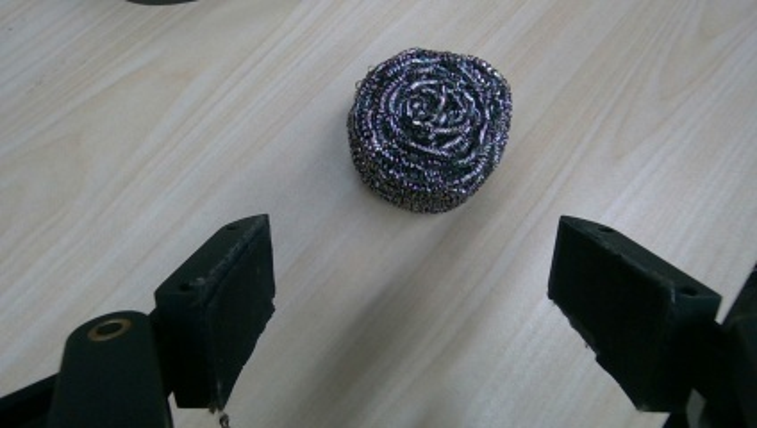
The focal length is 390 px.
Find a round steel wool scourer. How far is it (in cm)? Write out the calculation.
Location: (432, 109)
Edge pixels: (416, 211), (439, 52)
Span in the image = √((439 − 416)² + (211 − 52)²) = 161 px
Physical span ≈ 5.7 cm
Depth = focal length × physical span / span in the image = 390 × 5.7 / 161 = 13.8 cm
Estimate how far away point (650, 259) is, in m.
0.075
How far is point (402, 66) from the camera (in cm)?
13.6
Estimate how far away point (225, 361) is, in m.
0.071
